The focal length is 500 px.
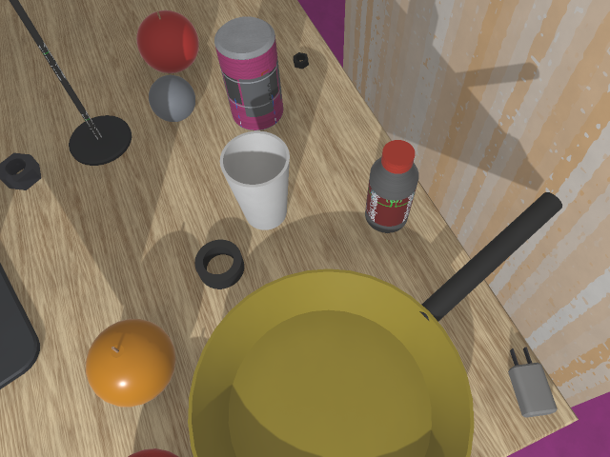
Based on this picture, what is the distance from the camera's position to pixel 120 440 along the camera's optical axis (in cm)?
45.3

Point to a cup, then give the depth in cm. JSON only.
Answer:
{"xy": [255, 168], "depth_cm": 53.4}

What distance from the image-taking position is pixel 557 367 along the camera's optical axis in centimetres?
103.4

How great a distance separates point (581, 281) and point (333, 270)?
1.940 ft

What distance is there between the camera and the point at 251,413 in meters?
0.456

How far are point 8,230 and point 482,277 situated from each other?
518 mm

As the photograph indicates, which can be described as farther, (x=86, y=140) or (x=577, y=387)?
(x=577, y=387)

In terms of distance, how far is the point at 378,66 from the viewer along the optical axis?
1.303 m

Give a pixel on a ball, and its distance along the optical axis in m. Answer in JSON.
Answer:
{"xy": [172, 98], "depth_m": 0.592}

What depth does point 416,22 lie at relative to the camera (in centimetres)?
104.9

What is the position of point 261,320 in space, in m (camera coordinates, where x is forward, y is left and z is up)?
(0.484, 0.042, -0.090)

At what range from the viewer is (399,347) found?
1.575ft

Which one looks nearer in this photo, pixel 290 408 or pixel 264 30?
pixel 290 408

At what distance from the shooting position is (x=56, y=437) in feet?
1.497

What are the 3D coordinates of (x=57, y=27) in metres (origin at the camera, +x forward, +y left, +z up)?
(0.738, 0.368, 0.300)

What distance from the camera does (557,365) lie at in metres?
1.031

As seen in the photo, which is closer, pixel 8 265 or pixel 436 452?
pixel 436 452

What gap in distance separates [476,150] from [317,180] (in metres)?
0.557

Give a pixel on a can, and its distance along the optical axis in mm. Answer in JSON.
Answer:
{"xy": [251, 71], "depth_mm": 536}

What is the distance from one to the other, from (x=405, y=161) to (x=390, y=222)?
0.089 meters
